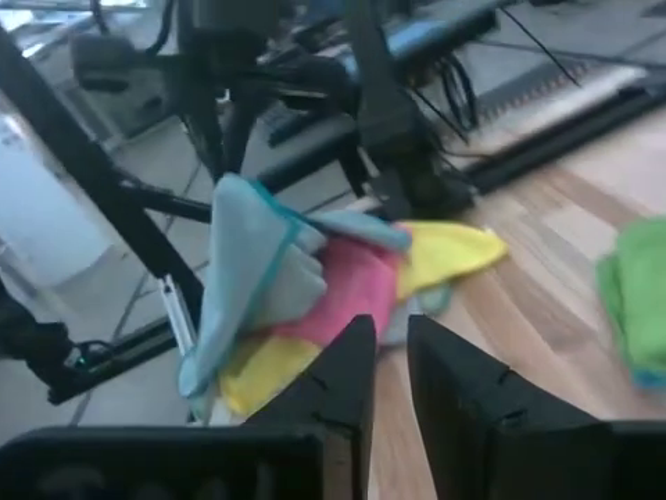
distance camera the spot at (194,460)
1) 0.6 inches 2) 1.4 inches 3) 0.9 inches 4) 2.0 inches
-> 2
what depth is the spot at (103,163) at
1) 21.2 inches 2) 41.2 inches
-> 1
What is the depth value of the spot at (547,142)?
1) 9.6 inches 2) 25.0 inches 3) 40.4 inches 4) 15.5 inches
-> 2
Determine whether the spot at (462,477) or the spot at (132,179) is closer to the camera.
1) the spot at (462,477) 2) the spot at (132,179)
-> 1
